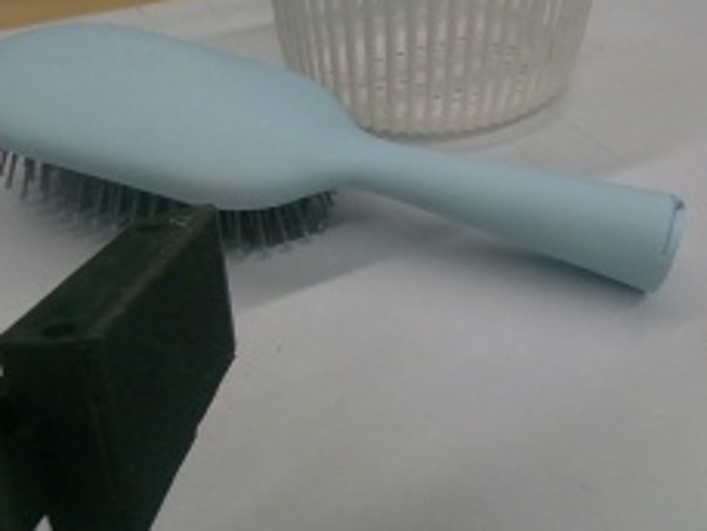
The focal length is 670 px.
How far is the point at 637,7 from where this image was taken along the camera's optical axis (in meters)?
0.364

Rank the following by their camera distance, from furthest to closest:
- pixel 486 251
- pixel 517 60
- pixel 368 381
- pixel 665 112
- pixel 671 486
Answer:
1. pixel 665 112
2. pixel 517 60
3. pixel 486 251
4. pixel 368 381
5. pixel 671 486

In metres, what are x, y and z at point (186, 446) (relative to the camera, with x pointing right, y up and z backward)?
(-0.022, -0.024, -0.092)

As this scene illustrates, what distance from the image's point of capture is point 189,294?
3.71 inches

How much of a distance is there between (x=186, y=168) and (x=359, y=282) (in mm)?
60

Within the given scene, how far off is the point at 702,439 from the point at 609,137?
14.5 cm

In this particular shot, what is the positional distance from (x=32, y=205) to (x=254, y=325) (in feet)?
0.322

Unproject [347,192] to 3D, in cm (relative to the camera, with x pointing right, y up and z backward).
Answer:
(-0.1, 2.6, -24.4)

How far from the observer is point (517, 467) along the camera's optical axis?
16.2 cm

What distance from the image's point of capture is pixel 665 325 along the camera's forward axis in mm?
194

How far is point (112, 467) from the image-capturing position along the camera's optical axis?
7.6 centimetres

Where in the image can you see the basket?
(439, 13)

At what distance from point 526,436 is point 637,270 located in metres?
0.063

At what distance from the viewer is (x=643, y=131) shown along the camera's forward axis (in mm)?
272

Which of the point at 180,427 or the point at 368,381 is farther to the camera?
the point at 368,381

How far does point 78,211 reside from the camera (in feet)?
0.793

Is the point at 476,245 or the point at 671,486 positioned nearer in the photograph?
the point at 671,486

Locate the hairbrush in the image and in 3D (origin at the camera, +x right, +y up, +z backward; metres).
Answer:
[251, 137], at (-0.029, 0.038, -0.206)

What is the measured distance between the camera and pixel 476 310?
201 millimetres
